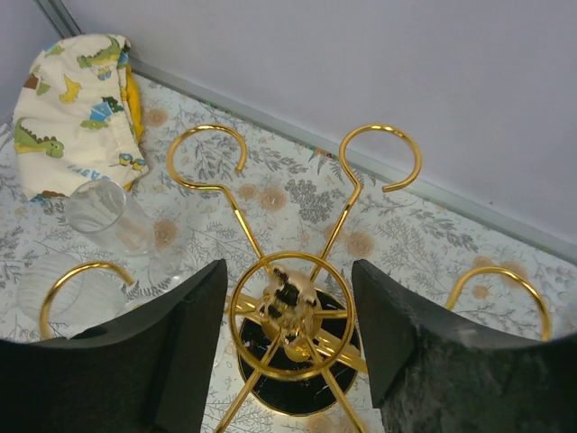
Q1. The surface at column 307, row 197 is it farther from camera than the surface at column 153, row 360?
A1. yes

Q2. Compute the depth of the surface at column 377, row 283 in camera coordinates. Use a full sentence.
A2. The camera is separated from the surface at column 377, row 283 by 111 mm.

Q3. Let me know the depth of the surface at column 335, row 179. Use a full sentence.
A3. The range from the camera to the surface at column 335, row 179 is 554 mm.

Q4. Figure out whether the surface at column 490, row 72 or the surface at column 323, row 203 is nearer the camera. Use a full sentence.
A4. Between the surface at column 323, row 203 and the surface at column 490, row 72, the one closer to the camera is the surface at column 490, row 72.

